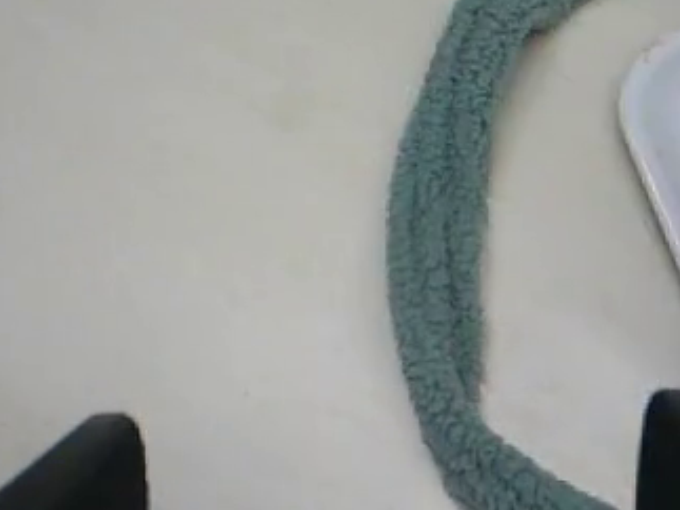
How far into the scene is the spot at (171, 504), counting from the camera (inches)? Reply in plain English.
The camera is separated from the spot at (171, 504) by 12.9 in.
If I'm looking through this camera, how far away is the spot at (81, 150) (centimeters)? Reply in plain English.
Seen from the camera, the spot at (81, 150) lies at a depth of 38.9 cm.
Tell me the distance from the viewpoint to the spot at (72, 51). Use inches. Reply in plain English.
From the lens, the spot at (72, 51) is about 16.1 in away.
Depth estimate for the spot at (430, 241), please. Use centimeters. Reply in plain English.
In camera coordinates, the spot at (430, 241) has a depth of 33.7 cm.
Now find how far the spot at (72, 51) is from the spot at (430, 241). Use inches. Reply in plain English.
The distance of the spot at (430, 241) from the spot at (72, 51) is about 6.7 in.
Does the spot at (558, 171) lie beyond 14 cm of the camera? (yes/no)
Yes
